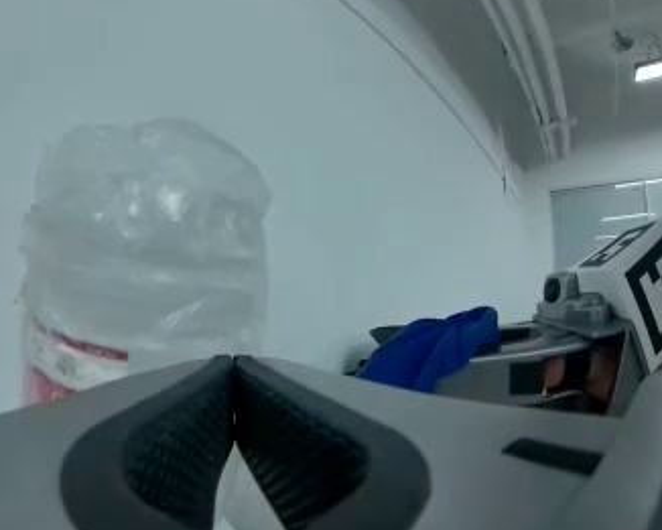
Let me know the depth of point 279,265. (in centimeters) It's roughly 58.5 cm from the lens.
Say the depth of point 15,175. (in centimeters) Estimated at 23.1 cm.
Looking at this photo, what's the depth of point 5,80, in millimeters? I'd estimate 197 mm.
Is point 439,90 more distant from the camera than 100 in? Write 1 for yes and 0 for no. 0
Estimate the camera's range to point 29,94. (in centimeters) Depth: 22.8 cm.
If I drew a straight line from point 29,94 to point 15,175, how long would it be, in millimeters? About 120 mm, straight-line.
